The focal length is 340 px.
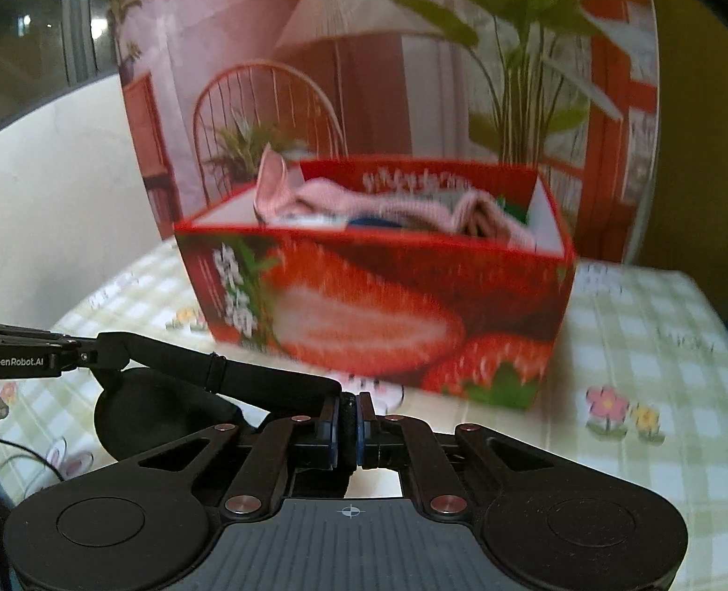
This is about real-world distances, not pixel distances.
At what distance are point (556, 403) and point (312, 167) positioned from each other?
0.397 meters

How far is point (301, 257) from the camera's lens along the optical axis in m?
0.238

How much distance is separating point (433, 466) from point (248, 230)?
219 mm

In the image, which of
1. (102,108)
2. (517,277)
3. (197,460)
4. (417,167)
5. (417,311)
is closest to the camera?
(197,460)

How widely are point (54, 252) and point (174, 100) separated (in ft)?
2.271

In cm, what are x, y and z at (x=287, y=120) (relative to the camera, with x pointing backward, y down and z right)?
(-57.8, -32.6, -13.7)

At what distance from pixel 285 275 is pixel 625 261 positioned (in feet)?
1.780

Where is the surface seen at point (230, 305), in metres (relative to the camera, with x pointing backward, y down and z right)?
(-0.301, 0.008, -0.121)

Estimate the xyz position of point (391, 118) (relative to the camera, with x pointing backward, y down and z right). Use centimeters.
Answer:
(-52.1, -29.1, 4.7)

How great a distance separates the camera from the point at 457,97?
0.468m

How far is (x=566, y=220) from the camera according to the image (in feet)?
1.621

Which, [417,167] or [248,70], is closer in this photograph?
[417,167]

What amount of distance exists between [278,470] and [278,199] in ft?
1.192

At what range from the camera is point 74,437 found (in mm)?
233

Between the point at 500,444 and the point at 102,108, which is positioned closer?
the point at 500,444

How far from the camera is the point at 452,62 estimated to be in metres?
0.432

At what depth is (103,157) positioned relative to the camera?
867 millimetres

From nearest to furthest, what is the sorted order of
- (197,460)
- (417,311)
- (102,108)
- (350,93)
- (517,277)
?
1. (197,460)
2. (517,277)
3. (417,311)
4. (350,93)
5. (102,108)

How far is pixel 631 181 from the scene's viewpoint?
387mm

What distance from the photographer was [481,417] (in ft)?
0.800

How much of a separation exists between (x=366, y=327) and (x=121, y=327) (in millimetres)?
354

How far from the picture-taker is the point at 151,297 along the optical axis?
444mm

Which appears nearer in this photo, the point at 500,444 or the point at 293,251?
the point at 500,444
